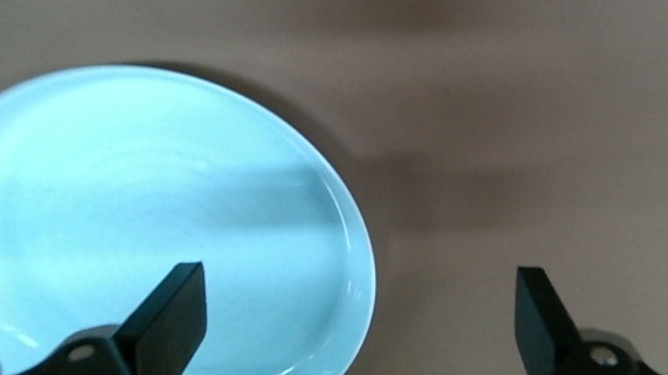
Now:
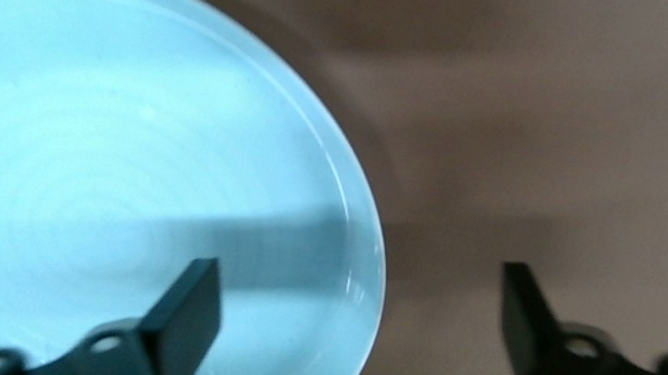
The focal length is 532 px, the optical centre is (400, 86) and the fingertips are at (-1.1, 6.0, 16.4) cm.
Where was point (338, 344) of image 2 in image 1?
[343, 328]
